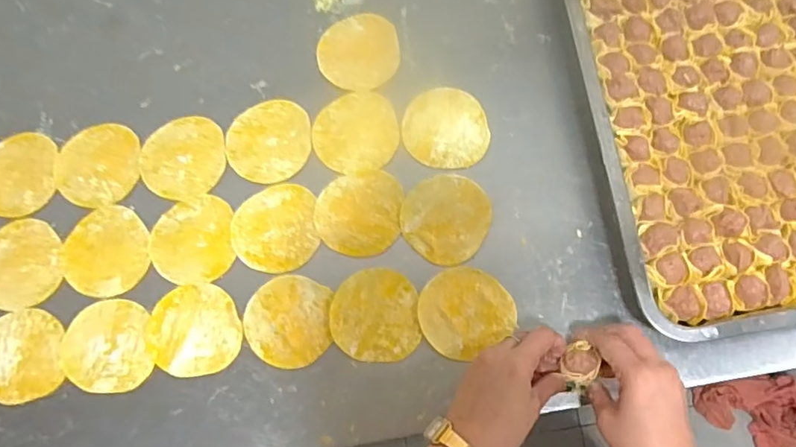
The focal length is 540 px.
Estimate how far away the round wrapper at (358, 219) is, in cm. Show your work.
Edges: (314, 214), (400, 214)
Actual size ≈ 8.0 cm
Size in the image = 400 - 314 = 86 px
Distance = focal length · actual size / size in the image = 540 · 8.0 / 86 = 50.2 cm
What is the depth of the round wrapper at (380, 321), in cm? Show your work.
Edges: (375, 268), (375, 363)
Actual size ≈ 8.4 cm
Size in the image = 363 - 268 = 95 px
Distance = focal length · actual size / size in the image = 540 · 8.4 / 95 = 47.7 cm
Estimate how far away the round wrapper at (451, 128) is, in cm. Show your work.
Edges: (400, 129), (490, 129)
Actual size ≈ 8.6 cm
Size in the image = 490 - 400 = 90 px
Distance = focal length · actual size / size in the image = 540 · 8.6 / 90 = 51.6 cm
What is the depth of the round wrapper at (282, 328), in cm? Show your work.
Edges: (288, 274), (288, 370)
Actual size ≈ 8.5 cm
Size in the image = 370 - 274 = 96 px
Distance = focal length · actual size / size in the image = 540 · 8.5 / 96 = 47.8 cm
